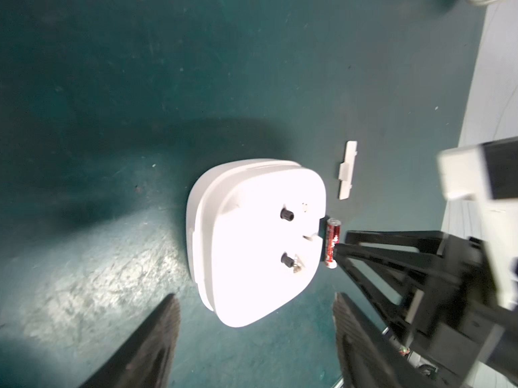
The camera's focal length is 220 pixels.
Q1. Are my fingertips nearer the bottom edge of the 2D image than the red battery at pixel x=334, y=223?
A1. yes

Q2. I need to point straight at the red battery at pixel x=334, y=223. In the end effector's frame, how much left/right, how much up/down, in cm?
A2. 7.6 cm right and 4.5 cm down

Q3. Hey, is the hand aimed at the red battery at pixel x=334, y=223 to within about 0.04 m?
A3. no

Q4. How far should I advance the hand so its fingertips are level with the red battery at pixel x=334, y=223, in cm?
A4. approx. 11.8 cm

